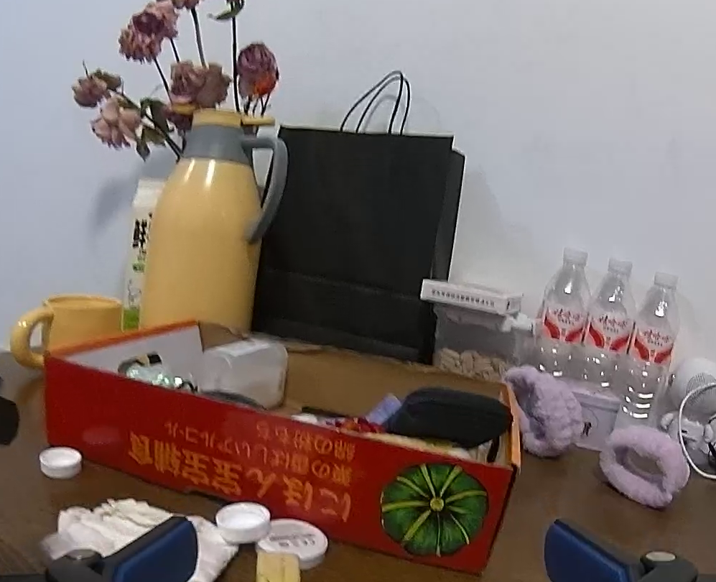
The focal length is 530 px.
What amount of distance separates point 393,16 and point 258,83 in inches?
11.93

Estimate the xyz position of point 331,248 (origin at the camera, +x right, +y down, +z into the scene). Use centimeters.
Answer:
(-3.4, -5.4, 68.5)

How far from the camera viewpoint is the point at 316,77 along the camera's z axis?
80.3 centimetres

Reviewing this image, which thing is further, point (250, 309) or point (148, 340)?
point (250, 309)

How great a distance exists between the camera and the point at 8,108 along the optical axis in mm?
1084

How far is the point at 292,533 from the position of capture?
270 millimetres

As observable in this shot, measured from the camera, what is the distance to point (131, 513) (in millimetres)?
238

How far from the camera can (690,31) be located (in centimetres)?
60.9

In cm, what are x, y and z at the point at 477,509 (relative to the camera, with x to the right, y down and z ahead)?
(6.4, 11.5, 26.3)

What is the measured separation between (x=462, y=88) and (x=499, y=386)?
46.0cm

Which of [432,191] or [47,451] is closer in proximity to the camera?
[47,451]

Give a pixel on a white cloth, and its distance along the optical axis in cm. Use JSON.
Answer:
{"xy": [114, 521], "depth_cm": 21.9}

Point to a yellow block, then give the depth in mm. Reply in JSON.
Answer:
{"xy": [277, 580], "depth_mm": 222}

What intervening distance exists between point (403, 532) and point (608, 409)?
374 mm

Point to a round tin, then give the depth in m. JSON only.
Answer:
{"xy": [294, 542], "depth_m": 0.262}

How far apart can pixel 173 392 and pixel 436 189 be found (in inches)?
16.52

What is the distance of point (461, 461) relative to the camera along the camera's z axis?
0.865 feet

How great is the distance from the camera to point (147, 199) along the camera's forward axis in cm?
70.6

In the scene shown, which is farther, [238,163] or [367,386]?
[238,163]

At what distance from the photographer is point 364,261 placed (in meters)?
0.67
